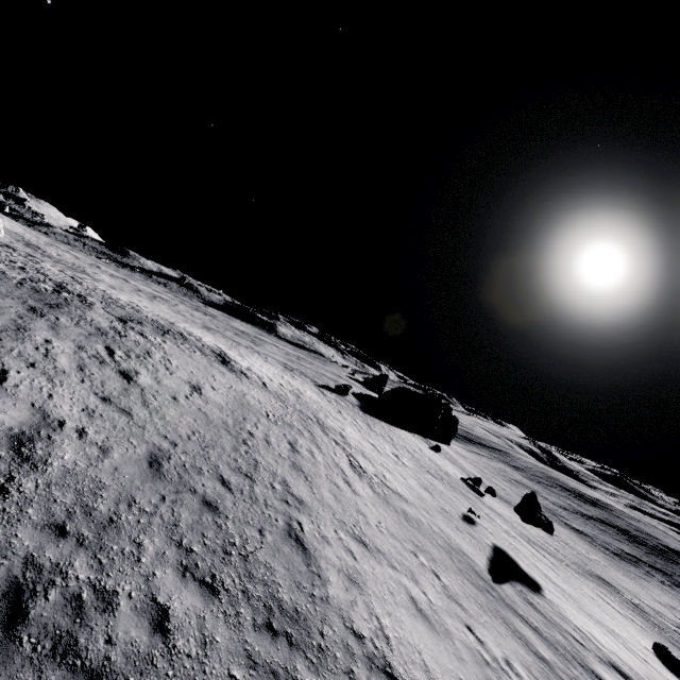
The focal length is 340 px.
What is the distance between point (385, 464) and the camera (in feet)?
73.4

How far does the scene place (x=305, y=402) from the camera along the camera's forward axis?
84.5 feet

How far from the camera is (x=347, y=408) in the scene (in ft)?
114

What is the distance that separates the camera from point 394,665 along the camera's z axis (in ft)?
23.5

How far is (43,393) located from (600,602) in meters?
36.6

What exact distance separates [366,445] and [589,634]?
14.4 meters

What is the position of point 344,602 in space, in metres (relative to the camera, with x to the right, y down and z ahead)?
(0.11, 6.14, 7.94)

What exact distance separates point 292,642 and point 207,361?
53.2 ft

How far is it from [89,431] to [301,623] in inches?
259

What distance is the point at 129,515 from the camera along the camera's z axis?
6848 mm

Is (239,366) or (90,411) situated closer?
(90,411)

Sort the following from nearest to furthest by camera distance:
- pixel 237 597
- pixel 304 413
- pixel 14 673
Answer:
pixel 14 673, pixel 237 597, pixel 304 413

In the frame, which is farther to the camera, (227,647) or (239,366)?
(239,366)

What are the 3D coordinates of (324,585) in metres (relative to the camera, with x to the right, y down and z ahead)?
(-0.37, 5.83, 8.06)

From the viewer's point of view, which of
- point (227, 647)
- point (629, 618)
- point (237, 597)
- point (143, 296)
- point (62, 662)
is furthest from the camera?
point (143, 296)

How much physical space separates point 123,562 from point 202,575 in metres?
1.43

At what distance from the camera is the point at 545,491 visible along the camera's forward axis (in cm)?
7225

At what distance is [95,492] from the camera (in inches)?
273

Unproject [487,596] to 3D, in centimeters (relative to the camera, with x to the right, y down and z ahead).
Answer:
(583, 1017, 1348)

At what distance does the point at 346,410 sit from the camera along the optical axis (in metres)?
33.1

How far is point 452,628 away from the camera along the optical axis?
9695 mm

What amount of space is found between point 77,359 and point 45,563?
7.91 m

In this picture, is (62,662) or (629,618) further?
(629,618)
